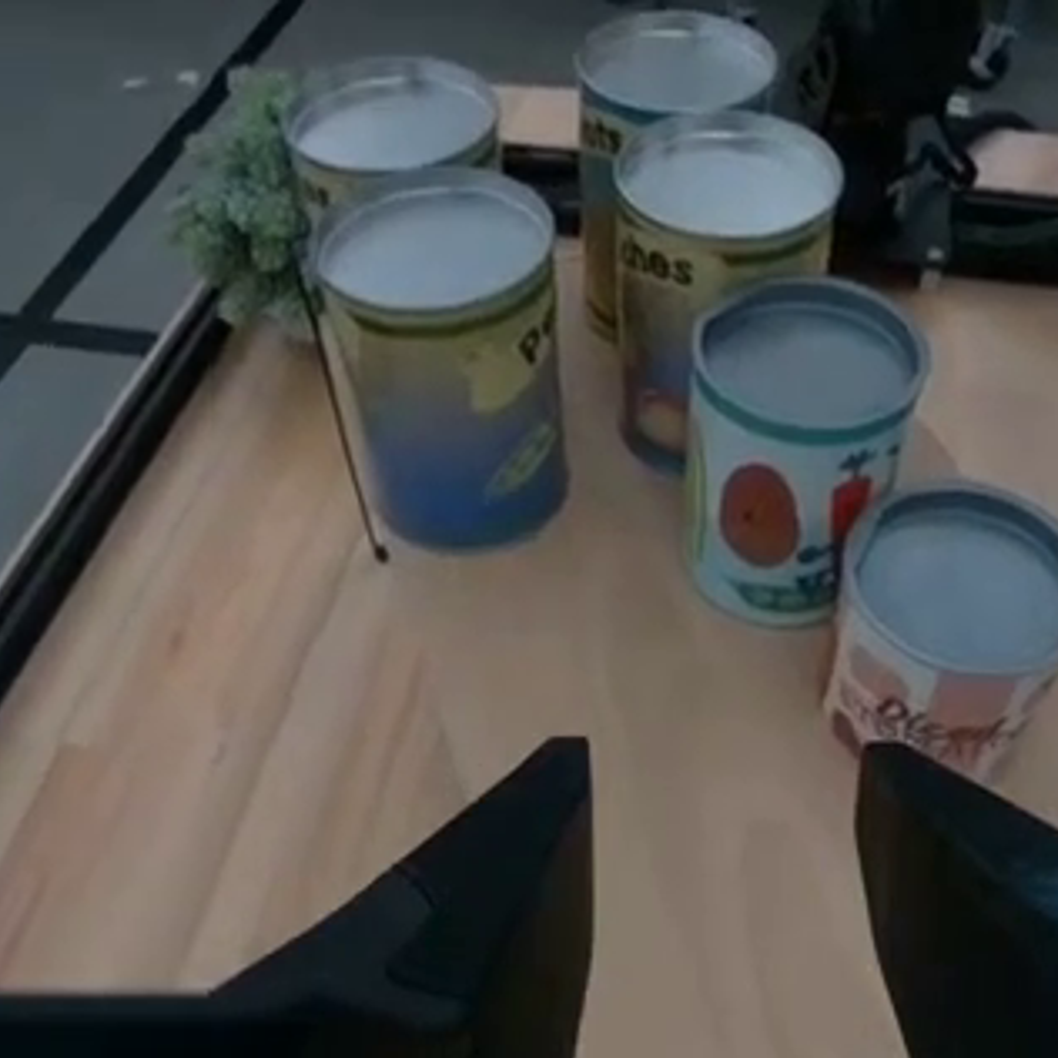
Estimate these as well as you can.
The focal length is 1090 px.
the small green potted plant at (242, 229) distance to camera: 22in
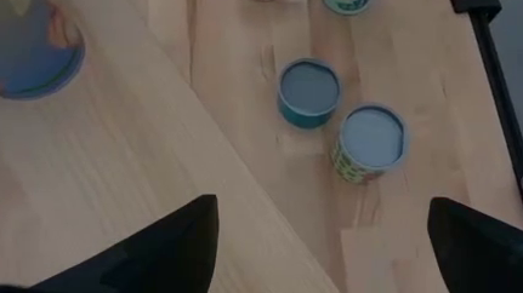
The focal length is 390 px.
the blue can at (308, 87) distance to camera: 16in
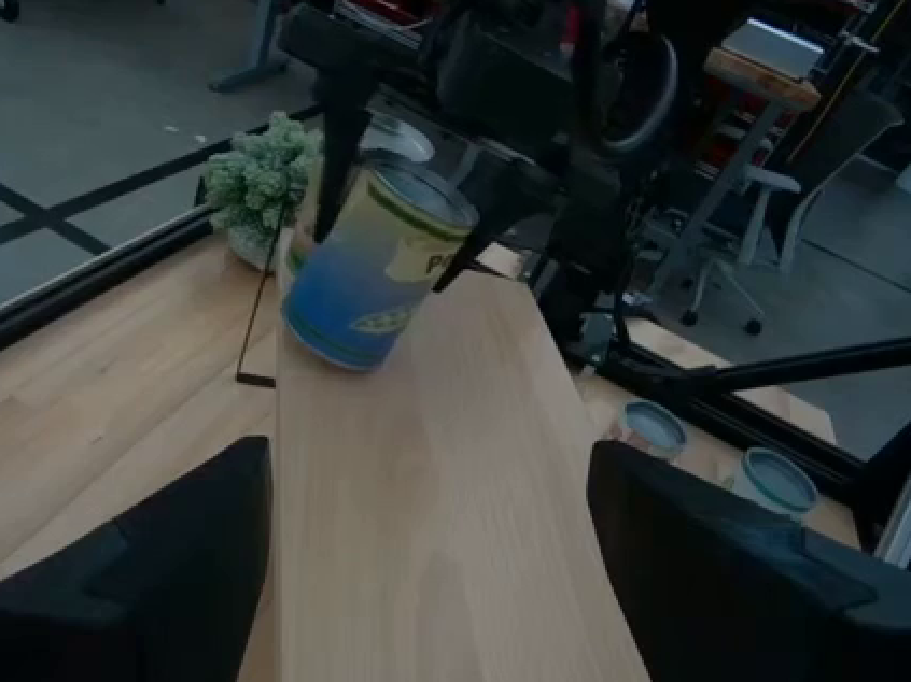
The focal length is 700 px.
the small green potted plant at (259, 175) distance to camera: 25in
